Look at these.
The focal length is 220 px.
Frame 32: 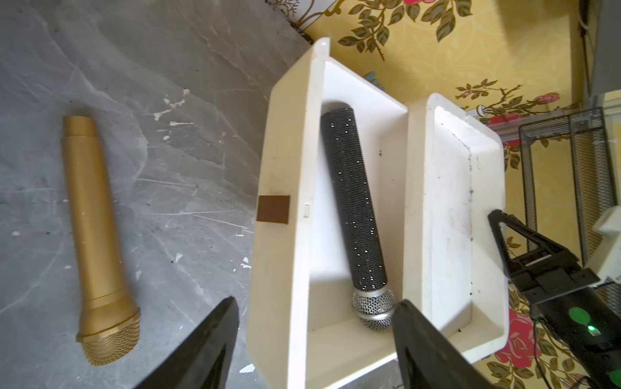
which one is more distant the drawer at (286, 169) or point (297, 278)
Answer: drawer at (286, 169)
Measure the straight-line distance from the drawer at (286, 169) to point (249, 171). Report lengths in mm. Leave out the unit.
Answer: 208
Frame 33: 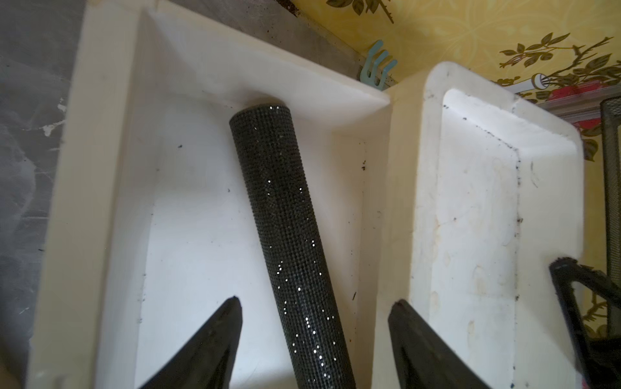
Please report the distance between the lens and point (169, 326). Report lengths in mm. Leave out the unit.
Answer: 125
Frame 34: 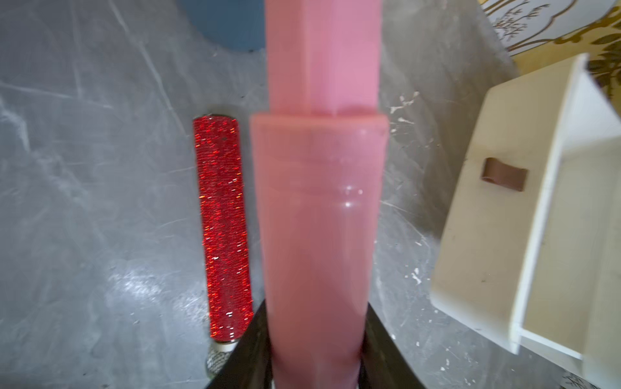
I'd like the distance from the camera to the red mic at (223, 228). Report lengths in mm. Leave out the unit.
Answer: 190
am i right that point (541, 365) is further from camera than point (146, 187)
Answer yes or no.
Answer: yes
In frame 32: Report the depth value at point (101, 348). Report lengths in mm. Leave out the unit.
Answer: 208
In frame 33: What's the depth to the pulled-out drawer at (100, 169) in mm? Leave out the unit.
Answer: 70
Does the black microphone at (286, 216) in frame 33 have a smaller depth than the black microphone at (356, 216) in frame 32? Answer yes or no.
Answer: yes
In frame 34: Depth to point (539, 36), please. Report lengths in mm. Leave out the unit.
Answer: 392
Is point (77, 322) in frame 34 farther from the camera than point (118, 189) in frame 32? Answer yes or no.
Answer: no
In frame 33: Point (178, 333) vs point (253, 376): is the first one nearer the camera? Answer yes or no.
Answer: yes
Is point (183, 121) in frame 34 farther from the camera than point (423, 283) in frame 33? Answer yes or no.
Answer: yes
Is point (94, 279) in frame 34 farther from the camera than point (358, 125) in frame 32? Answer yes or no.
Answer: no
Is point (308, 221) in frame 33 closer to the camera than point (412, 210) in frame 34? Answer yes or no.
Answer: yes
